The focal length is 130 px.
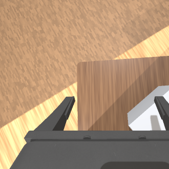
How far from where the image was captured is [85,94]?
26.9 cm

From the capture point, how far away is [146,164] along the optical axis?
60 mm

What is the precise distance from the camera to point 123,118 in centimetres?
24.2

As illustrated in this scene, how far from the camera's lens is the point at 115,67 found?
0.821ft

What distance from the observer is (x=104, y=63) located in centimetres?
25.8

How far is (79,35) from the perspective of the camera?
111.1 centimetres

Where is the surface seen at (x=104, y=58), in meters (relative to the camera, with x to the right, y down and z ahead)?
(0.175, -0.224, 1.032)

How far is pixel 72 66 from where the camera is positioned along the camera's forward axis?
1118mm

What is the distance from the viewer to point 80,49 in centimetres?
110.2

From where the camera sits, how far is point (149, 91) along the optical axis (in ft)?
0.745
